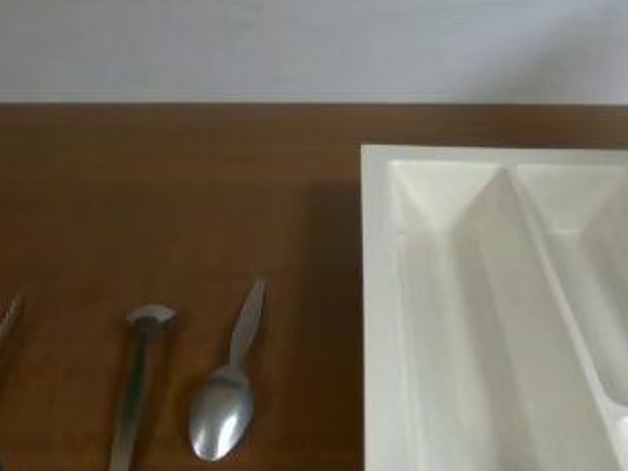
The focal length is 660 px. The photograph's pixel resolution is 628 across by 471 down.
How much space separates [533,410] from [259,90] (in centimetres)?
40.6

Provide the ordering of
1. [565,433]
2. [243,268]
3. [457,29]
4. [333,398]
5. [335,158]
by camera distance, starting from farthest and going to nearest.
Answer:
[457,29], [335,158], [243,268], [333,398], [565,433]

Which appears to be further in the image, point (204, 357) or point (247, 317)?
point (247, 317)

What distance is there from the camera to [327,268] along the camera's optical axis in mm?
410

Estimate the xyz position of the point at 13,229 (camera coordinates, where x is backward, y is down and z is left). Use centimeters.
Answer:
(-44.7, -0.4, 20.2)

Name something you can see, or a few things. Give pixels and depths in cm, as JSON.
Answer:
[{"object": "tray", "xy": [488, 384], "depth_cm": 33.2}]

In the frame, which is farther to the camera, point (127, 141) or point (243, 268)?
point (127, 141)

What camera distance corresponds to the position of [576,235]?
43.5cm

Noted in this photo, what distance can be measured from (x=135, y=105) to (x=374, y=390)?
441 millimetres

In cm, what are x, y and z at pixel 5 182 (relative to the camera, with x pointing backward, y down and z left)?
(-50.0, -4.0, 23.2)

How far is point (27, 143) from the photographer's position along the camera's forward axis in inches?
21.71

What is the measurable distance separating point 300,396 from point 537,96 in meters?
0.419

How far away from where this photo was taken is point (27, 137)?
56.2 centimetres

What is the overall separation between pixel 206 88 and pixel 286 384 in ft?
1.200

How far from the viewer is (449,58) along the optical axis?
1.965 ft

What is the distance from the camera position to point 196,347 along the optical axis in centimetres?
35.2

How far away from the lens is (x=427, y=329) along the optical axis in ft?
1.206

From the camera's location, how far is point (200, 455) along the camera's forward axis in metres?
0.293
